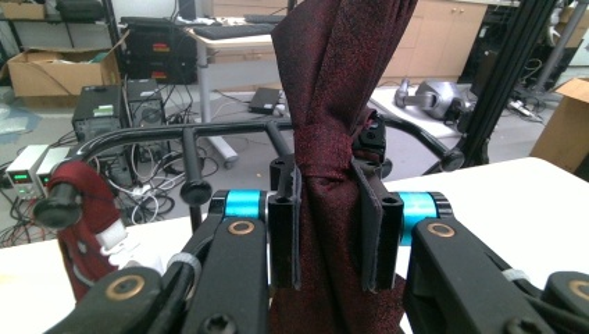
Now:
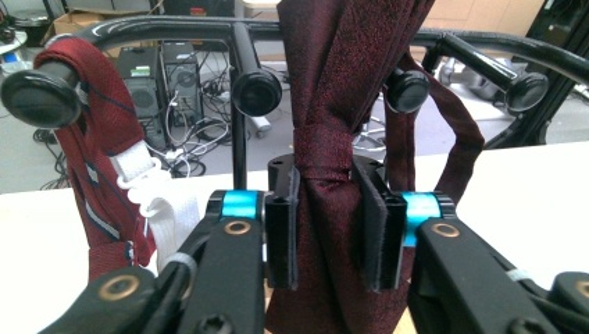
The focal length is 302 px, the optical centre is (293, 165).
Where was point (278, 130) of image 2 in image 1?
[245, 160]
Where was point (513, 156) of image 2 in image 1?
[445, 179]
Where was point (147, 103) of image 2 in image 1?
hidden
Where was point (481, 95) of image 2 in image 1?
[433, 115]
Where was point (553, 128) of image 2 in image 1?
[497, 142]
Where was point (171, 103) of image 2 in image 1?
hidden
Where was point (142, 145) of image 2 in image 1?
[118, 222]
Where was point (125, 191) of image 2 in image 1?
[107, 257]
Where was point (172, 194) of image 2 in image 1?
[143, 257]
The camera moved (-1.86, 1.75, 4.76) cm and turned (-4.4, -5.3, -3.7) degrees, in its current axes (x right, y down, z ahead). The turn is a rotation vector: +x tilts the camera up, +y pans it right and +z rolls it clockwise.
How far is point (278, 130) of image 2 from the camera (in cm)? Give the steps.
Match in image 1: (245, 160)
Lens distortion: small
With the camera's turn undone = (245, 160) rotated by (4.4, 5.3, 3.7) degrees = (274, 135)
Shift in y = 135 − 130 = 5 px, too small to triangulate
Estimated depth ≈ 163.2 cm
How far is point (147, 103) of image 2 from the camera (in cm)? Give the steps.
Match in image 1: hidden, so can't triangulate
Estimated depth ≈ 124.9 cm
